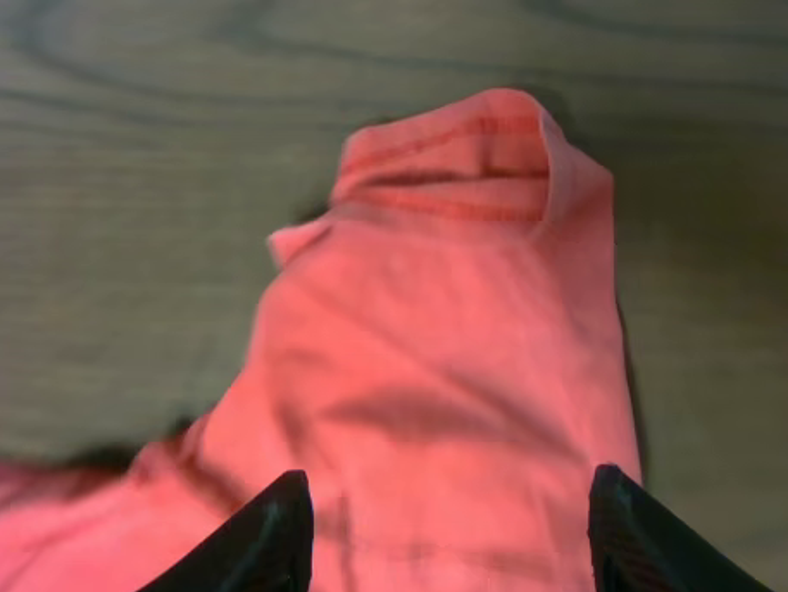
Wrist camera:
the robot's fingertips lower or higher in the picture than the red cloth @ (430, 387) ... Lower.
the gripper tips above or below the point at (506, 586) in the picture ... Above.
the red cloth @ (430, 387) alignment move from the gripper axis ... Left by 0.007 m / down by 0.053 m.
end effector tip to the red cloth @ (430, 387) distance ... 0.133 m.
